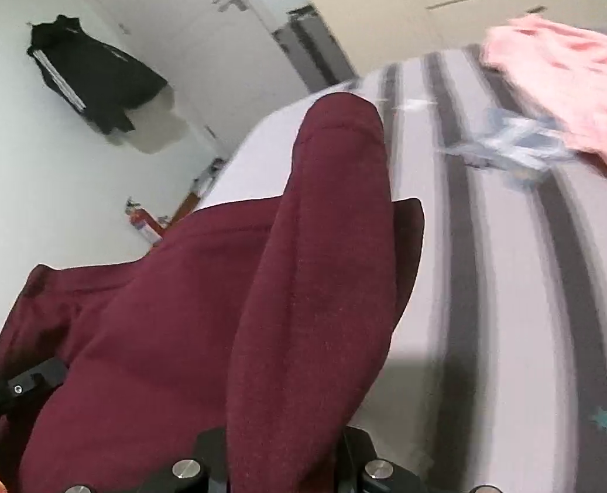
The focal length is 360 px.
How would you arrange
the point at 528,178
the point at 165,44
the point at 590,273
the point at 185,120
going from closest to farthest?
the point at 590,273 < the point at 528,178 < the point at 165,44 < the point at 185,120

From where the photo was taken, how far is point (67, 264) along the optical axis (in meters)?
1.51

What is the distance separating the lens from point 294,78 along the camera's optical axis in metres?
2.00

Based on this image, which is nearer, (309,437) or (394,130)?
(309,437)

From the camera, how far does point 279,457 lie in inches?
2.71

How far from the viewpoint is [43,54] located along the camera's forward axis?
140.4cm

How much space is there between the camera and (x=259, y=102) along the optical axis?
85.62 inches

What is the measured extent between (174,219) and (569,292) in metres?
2.17

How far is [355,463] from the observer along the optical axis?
0.08m

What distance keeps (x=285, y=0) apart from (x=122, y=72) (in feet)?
3.33

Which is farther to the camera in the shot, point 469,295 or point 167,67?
point 167,67

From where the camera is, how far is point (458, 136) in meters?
0.45

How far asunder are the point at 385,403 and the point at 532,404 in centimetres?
10.9

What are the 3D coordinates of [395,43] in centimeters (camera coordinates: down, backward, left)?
(-82.2, -124.4, -36.7)

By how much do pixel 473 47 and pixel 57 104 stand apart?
1.98 m

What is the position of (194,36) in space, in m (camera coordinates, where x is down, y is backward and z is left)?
(-1.338, -1.902, 0.636)

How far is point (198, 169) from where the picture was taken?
7.870 ft
